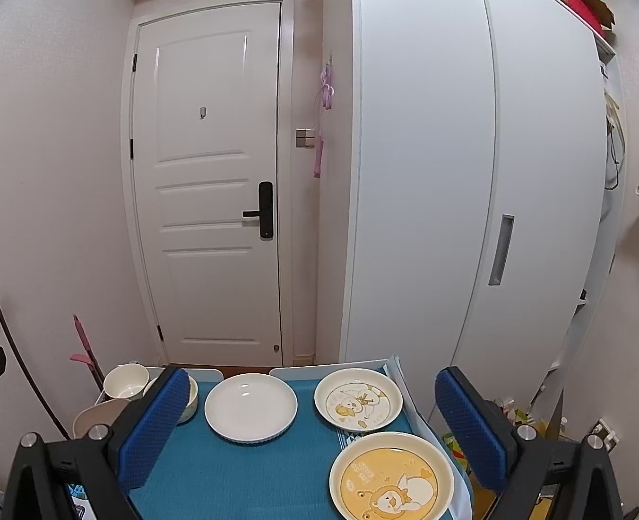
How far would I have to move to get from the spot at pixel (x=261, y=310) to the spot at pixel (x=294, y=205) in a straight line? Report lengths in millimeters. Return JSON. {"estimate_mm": 598}
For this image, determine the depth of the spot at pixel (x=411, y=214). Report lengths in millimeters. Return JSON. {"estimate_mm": 636}
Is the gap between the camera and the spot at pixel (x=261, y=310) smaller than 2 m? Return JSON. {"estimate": true}
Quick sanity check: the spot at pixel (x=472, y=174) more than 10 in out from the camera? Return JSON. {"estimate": true}
